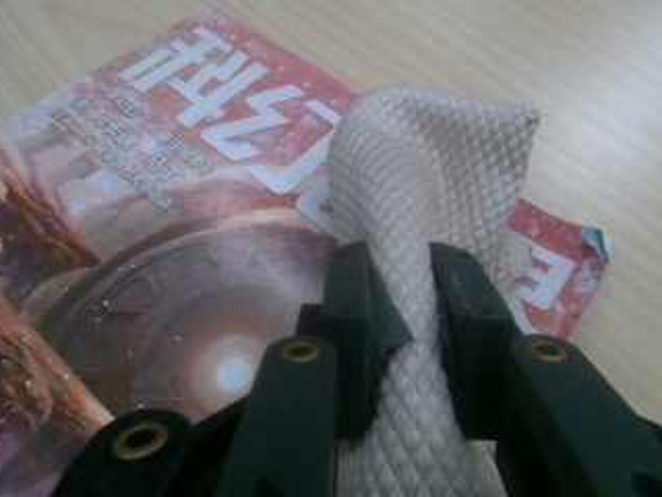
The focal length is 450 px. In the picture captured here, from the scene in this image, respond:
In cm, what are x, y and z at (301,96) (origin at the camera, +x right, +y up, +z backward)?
(-1.1, 5.7, -17.0)

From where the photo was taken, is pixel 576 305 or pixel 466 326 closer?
pixel 466 326

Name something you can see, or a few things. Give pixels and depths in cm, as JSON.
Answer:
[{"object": "pale quilted cloth", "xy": [427, 177], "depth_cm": 11.1}]

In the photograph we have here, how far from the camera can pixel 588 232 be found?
144 millimetres

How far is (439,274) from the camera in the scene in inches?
3.38

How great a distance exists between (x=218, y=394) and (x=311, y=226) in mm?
55

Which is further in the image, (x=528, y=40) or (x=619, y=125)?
(x=528, y=40)

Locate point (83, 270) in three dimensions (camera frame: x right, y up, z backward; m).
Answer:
(-0.070, -0.006, -0.132)

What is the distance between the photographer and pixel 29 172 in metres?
0.149

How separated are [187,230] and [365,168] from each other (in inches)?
2.55

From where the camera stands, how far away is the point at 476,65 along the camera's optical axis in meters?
0.193

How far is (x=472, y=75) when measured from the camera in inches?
7.46

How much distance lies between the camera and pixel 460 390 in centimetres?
7.2

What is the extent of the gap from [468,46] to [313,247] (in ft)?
0.421

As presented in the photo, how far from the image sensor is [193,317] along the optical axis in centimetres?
12.6

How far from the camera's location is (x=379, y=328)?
79 mm

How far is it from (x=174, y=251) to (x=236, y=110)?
6.0 centimetres

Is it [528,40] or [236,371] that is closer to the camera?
[236,371]
